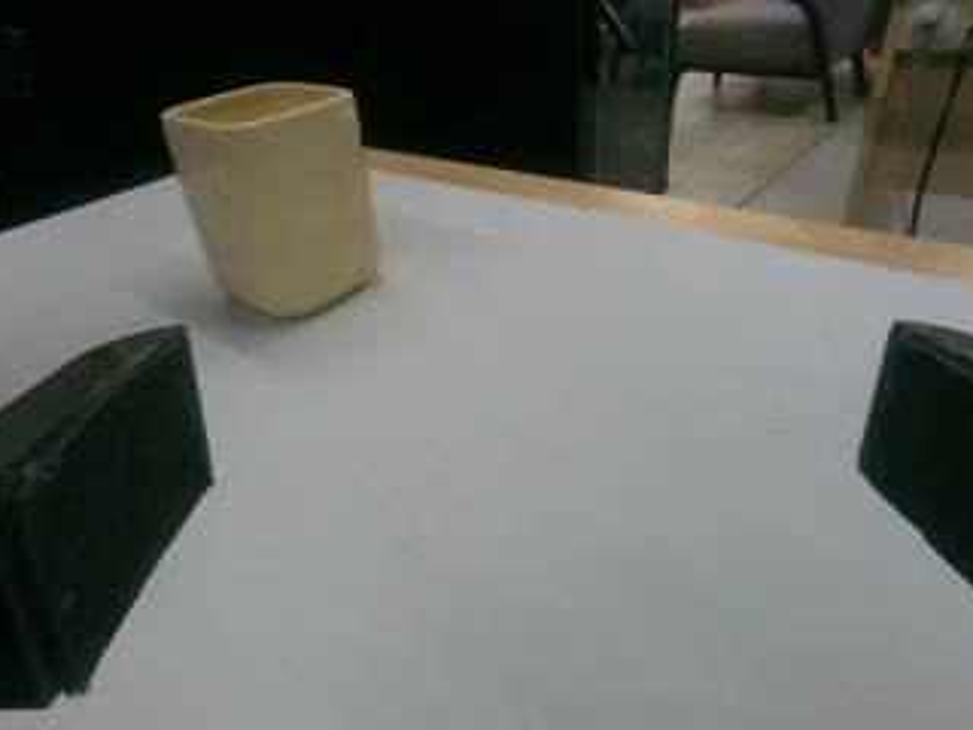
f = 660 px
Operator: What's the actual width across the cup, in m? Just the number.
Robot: 0.100
